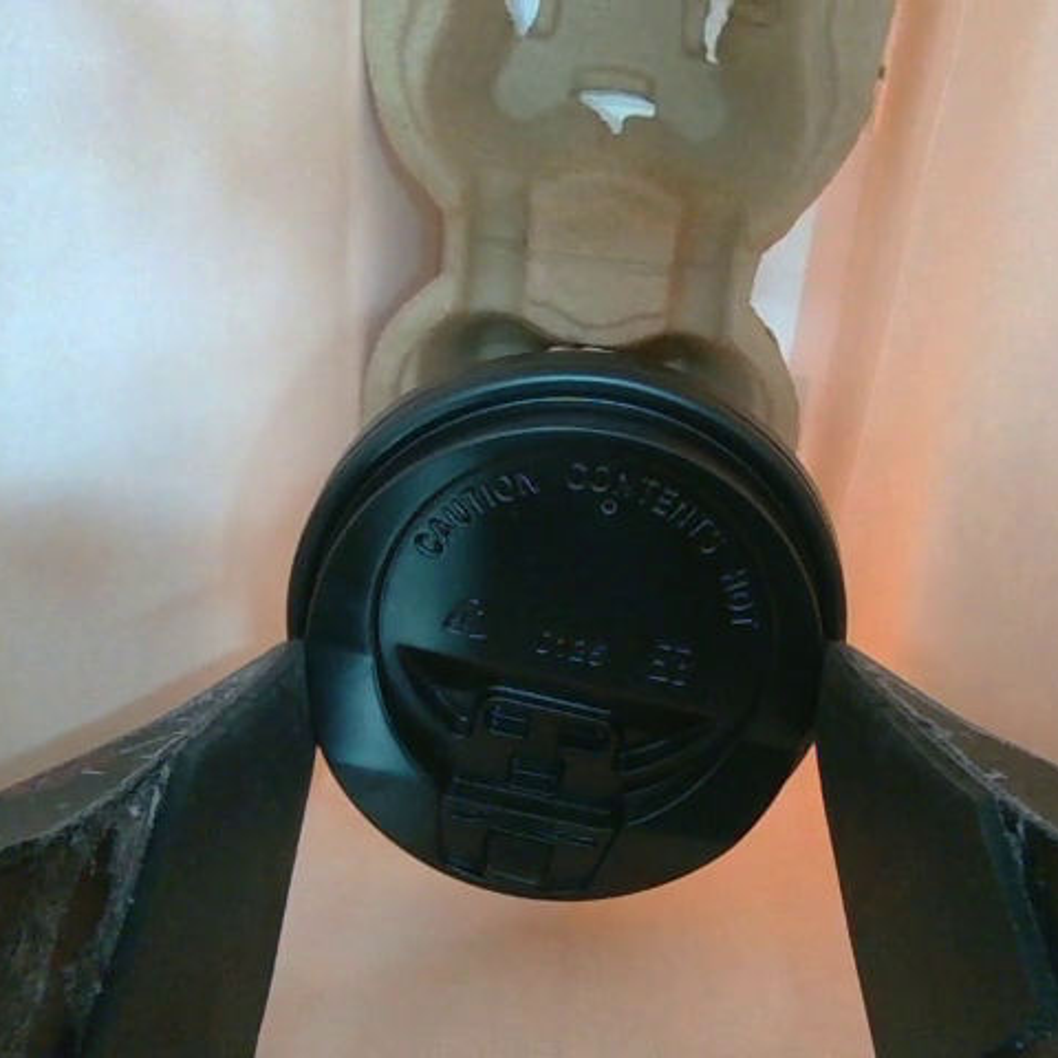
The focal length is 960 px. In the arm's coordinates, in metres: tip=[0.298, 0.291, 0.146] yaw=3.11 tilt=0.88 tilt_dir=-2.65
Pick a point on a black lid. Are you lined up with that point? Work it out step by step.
Black lid: at (569, 596)
Going straight down, the gripper lands at: (568, 666)
Offset right in the picture ≈ -0.003 m
Offset up in the picture ≈ 0.015 m
Picture right, in the arm's axes = (cos(yaw), sin(yaw)) = (cos(3.11), sin(3.11)) = (-1.000, 0.032)
Picture up, in the arm's axes = (-sin(yaw), cos(yaw)) = (-0.032, -1.000)
Move = offset right * picture right + offset up * picture up = -0.003 * (-1.000, 0.032) + 0.015 * (-0.032, -1.000) = (0.003, -0.015) m
Goal = tip + move = (0.298, 0.291) + (0.003, -0.015) = (0.301, 0.276) m
Length of the move = sqrt(0.003^2 + (-0.015)^2) = 0.015 m
Lined up (within 0.02 m)? 0.015 < 0.02, so yes
